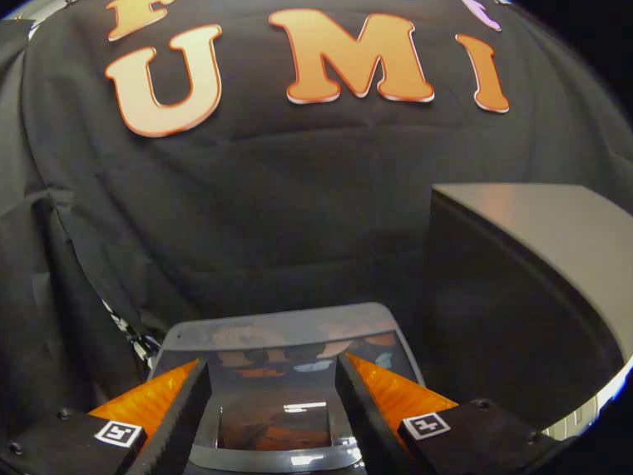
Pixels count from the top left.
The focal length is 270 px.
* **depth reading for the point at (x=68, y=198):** 504 millimetres
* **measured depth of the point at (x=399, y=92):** 551 millimetres
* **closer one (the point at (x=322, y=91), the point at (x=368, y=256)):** the point at (x=322, y=91)
